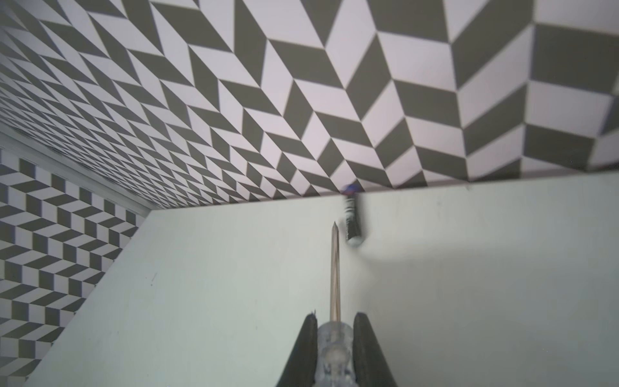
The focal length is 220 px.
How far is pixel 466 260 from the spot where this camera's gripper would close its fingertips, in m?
0.073

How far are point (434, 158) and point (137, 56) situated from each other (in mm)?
211

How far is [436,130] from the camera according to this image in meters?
0.121

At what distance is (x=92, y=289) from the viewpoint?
0.457 meters

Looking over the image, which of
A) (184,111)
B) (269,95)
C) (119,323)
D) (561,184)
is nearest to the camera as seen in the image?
(561,184)

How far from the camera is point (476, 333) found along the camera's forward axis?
0.291ft

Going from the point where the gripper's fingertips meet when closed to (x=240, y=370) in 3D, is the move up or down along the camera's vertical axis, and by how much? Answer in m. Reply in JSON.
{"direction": "down", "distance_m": 0.053}

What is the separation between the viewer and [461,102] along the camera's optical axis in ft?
0.342

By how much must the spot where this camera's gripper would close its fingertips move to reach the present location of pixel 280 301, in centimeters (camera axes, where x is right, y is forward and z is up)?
(-3.5, 6.0, -1.5)

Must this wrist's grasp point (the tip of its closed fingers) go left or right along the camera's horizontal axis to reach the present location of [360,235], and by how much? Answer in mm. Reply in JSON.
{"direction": "right", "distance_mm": 22}

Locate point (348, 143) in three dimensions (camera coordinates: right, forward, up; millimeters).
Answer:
(13, 152, 40)

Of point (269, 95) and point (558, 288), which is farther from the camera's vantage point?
point (269, 95)

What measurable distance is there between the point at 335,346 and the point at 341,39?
118 millimetres

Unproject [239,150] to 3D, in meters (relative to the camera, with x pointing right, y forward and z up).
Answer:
(-0.088, 0.206, 0.048)

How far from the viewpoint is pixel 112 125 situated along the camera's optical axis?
25.2cm

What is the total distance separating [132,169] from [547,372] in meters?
0.502

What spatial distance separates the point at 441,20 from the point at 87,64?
0.259 meters

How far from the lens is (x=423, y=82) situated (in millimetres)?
102

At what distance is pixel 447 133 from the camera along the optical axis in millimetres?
120

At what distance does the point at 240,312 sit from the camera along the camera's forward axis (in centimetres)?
17.3

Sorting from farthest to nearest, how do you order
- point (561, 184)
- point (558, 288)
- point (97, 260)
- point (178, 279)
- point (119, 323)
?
point (97, 260)
point (119, 323)
point (178, 279)
point (561, 184)
point (558, 288)

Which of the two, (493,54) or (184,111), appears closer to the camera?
(493,54)

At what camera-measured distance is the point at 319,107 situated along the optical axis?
135 millimetres

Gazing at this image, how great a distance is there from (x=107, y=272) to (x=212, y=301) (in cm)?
47.2

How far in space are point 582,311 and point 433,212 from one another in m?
0.070

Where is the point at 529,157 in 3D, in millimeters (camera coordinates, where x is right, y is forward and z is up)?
(104, 114, 24)

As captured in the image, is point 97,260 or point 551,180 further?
point 97,260
